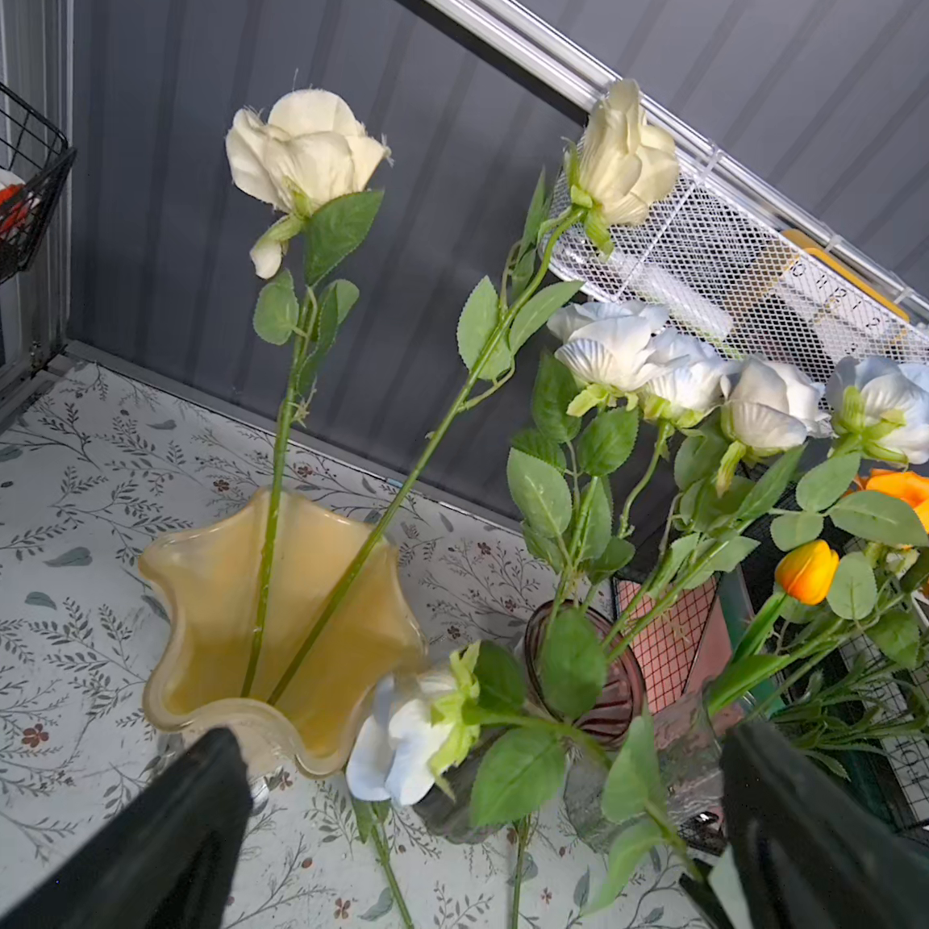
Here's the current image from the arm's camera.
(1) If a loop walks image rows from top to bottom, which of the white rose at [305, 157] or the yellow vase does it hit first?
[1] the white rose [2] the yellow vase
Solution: 1
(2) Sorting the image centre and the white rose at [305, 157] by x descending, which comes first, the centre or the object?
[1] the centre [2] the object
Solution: 1
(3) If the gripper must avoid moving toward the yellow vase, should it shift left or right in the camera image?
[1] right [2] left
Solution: 1
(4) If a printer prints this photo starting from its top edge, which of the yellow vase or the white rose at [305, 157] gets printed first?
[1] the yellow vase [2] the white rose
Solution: 2
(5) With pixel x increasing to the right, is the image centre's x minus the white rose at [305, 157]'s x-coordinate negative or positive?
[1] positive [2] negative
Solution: 1
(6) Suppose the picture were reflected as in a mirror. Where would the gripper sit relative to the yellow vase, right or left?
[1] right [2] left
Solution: 2
